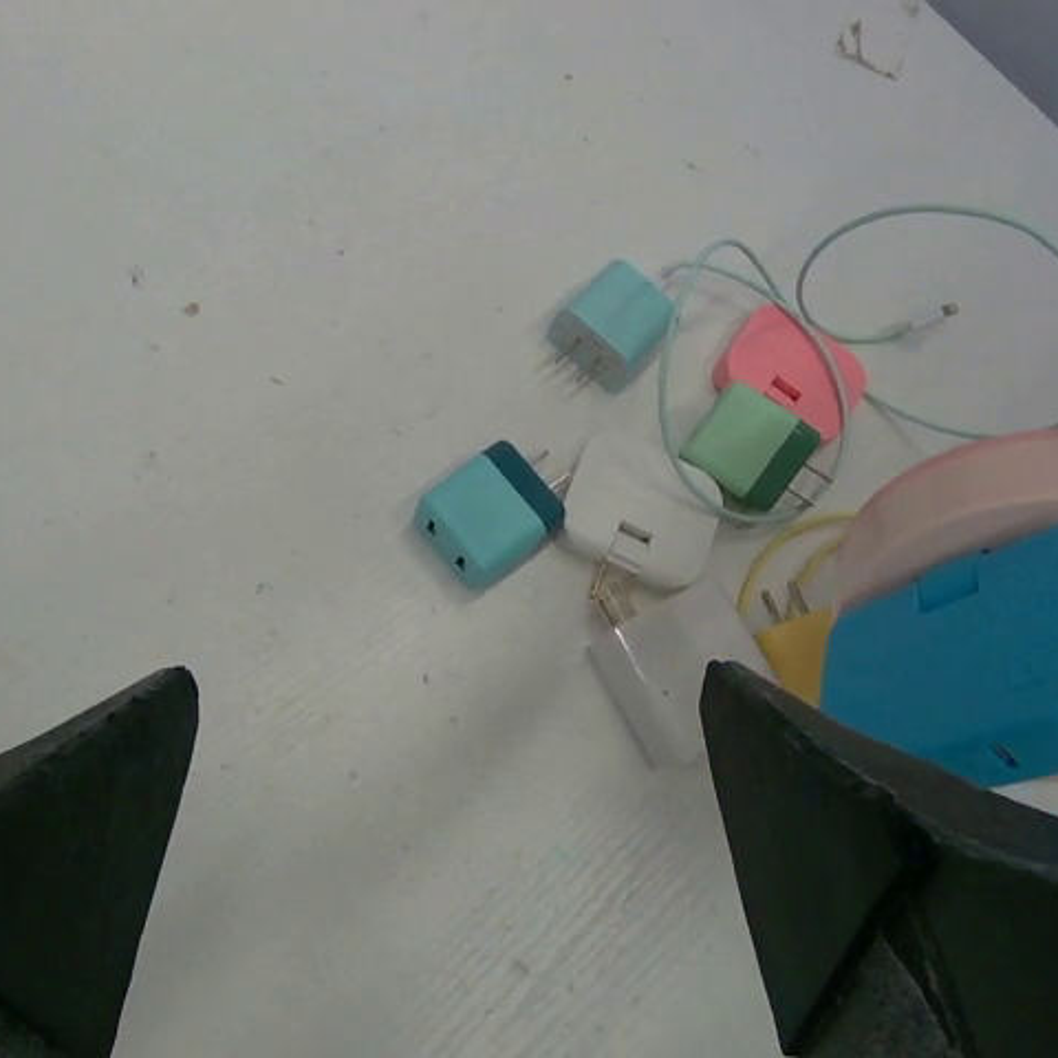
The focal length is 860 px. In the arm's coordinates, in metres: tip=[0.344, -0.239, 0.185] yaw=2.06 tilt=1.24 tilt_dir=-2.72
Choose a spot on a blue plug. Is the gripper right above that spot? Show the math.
Blue plug: pixel (1006, 666)
Spot straight below the gripper: (370, 787)
Error right in the image ≈ 0.107 m
Error up in the image ≈ 0.005 m
Image right, in the arm's axes = (cos(yaw), sin(yaw)) = (cos(2.06), sin(2.06)) = (-0.470, 0.883)
Image up, in the arm's axes = (-sin(yaw), cos(yaw)) = (-0.883, -0.470)
Move = error right × image right + error up × image up = 0.107 × (-0.470, 0.883) + 0.005 × (-0.883, -0.470) = (-0.055, 0.092) m
Goal = tip + move = (0.344, -0.239) + (-0.055, 0.092) = (0.289, -0.147) m
Length of the move = √((-0.055)² + 0.092²) = 0.107 m
Lined up (within 0.02 m)? 0.107 ≥ 0.02, so no
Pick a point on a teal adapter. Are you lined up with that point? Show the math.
Teal adapter: pixel (609, 329)
Spot straight below the gripper: (370, 787)
Error right in the image ≈ 0.090 m
Error up in the image ≈ 0.191 m
Image right, in the arm's axes = (cos(yaw), sin(yaw)) = (cos(2.06), sin(2.06)) = (-0.470, 0.883)
Image up, in the arm's axes = (-sin(yaw), cos(yaw)) = (-0.883, -0.470)
Move = error right × image right + error up × image up = 0.090 × (-0.470, 0.883) + 0.191 × (-0.883, -0.470) = (-0.211, -0.010) m
Goal = tip + move = (0.344, -0.239) + (-0.211, -0.010) = (0.133, -0.249) m
Length of the move = √((-0.211)² + (-0.010)²) = 0.211 m
Lined up (within 0.02 m)? 0.211 ≥ 0.02, so no
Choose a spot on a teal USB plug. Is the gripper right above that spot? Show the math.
Teal USB plug: pixel (492, 512)
Spot straight below the gripper: (370, 787)
Error right in the image ≈ 0.038 m
Error up in the image ≈ 0.100 m
Image right, in the arm's axes = (cos(yaw), sin(yaw)) = (cos(2.06), sin(2.06)) = (-0.470, 0.883)
Image up, in the arm's axes = (-sin(yaw), cos(yaw)) = (-0.883, -0.470)
Move = error right × image right + error up × image up = 0.038 × (-0.470, 0.883) + 0.100 × (-0.883, -0.470) = (-0.106, -0.013) m
Goal = tip + move = (0.344, -0.239) + (-0.106, -0.013) = (0.238, -0.252) m
Length of the move = √((-0.106)² + (-0.013)²) = 0.107 m
Lined up (within 0.02 m)? 0.107 ≥ 0.02, so no
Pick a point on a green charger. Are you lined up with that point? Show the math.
Green charger: pixel (752, 441)
Spot straight below the gripper: (370, 787)
Error right in the image ≈ 0.149 m
Error up in the image ≈ 0.140 m
Image right, in the arm's axes = (cos(yaw), sin(yaw)) = (cos(2.06), sin(2.06)) = (-0.470, 0.883)
Image up, in the arm's axes = (-sin(yaw), cos(yaw)) = (-0.883, -0.470)
Move = error right × image right + error up × image up = 0.149 × (-0.470, 0.883) + 0.140 × (-0.883, -0.470) = (-0.194, 0.066) m
Goal = tip + move = (0.344, -0.239) + (-0.194, 0.066) = (0.150, -0.173) m
Length of the move = √((-0.194)² + 0.066²) = 0.205 m
Lined up (within 0.02 m)? 0.205 ≥ 0.02, so no
